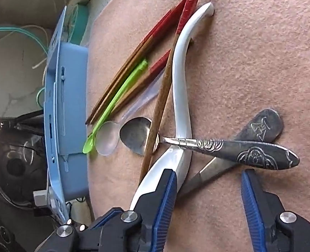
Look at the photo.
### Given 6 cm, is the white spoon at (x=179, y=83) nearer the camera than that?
no

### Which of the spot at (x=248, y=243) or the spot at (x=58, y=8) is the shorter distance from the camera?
the spot at (x=248, y=243)

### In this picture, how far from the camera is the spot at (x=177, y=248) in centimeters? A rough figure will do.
about 17 cm

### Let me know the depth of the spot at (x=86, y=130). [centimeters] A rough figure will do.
about 33 cm

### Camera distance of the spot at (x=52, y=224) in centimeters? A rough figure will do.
about 79 cm

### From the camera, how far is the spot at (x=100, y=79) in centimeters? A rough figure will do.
about 28 cm

